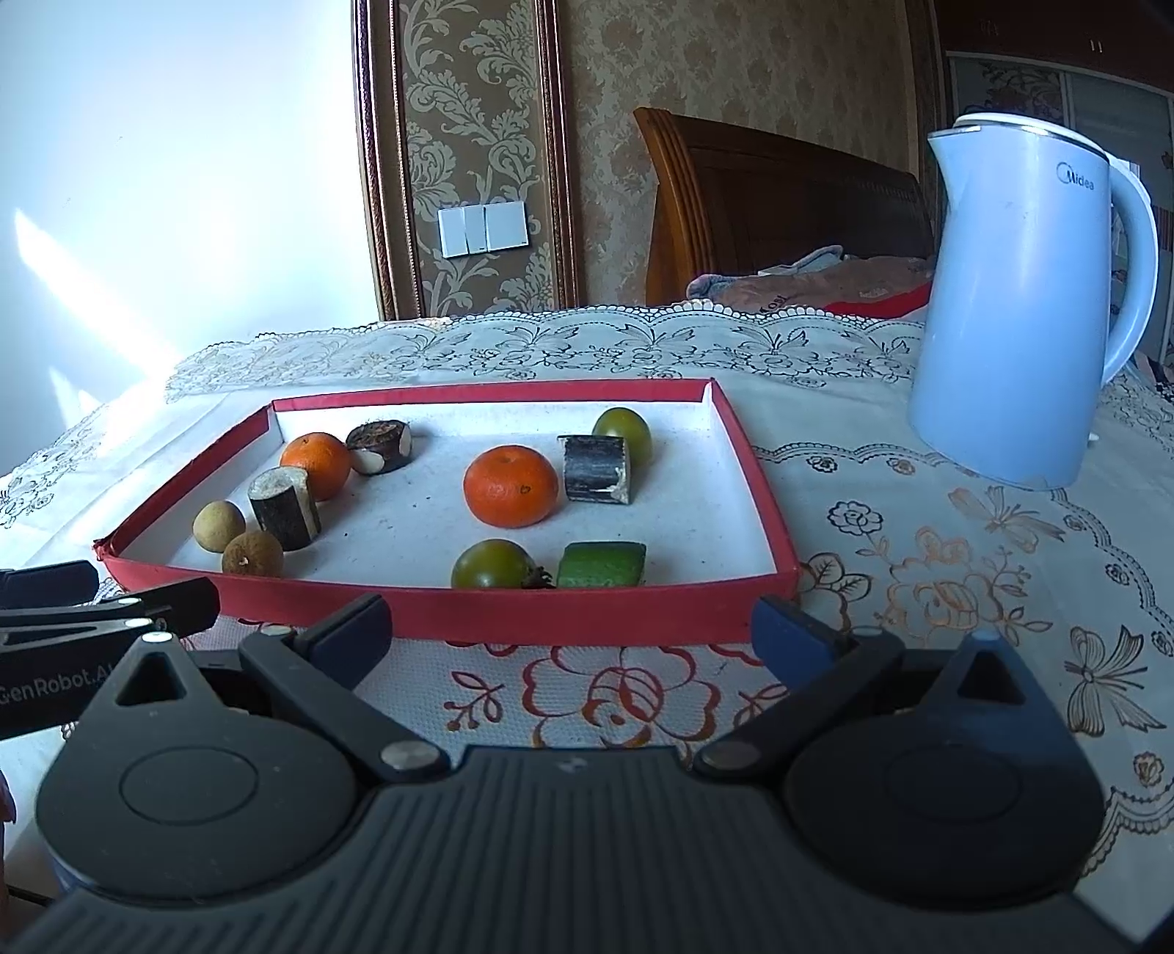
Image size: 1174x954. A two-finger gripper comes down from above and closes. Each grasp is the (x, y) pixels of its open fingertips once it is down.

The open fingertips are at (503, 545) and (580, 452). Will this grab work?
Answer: No

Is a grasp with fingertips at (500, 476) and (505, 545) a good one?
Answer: Yes

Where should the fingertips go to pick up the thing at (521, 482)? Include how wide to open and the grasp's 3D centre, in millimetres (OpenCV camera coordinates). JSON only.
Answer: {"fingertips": [[458, 516], [633, 481]], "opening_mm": 90, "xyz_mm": [-11, 15, 270]}

